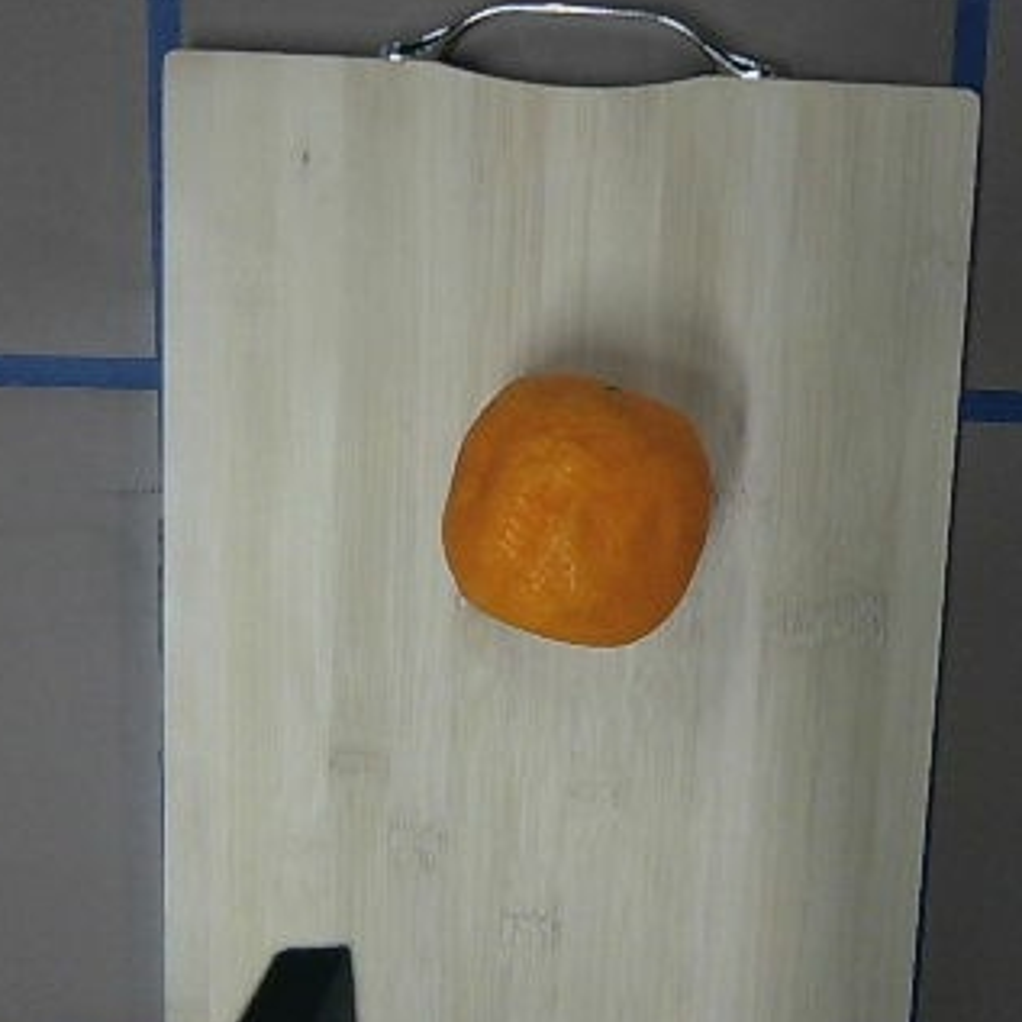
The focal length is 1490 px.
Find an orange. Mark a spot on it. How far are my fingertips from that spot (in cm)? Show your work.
Where the fingertips would meet: pixel (798, 984), depth ≈ 16.0 cm
Orange: pixel (578, 511), depth ≈ 38.9 cm
Ahead = object depth - fingertip depth = 38.9 - 16.0 = 22.9 cm
Right of the fingertips ≈ -3.9 cm
Down from the fingertips ≈ -4.1 cm
Total distance = sqrt(ahead^2 + right^2 + down^2) = sqrt(22.9^2 + (-3.9)^2 + (-4.1)^2) = 23.6 cm
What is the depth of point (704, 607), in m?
0.463
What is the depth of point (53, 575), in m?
0.478
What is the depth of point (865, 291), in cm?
44.7
